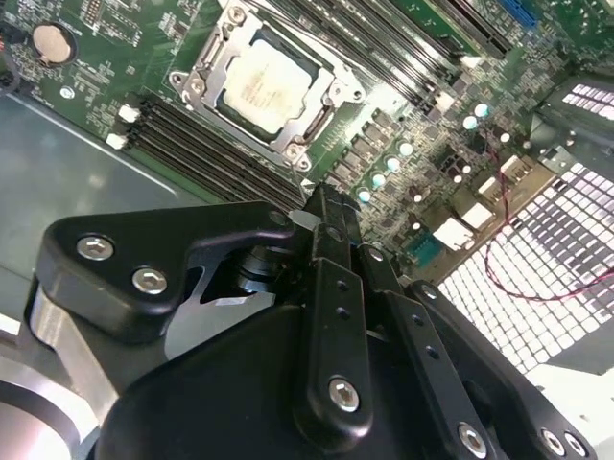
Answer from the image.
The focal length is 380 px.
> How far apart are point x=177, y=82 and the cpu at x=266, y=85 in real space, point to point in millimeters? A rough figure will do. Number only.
55
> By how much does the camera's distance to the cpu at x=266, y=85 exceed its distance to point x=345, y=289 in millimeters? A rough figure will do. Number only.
129
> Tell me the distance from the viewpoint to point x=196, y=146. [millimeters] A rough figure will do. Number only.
248
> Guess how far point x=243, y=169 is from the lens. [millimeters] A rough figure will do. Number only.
255
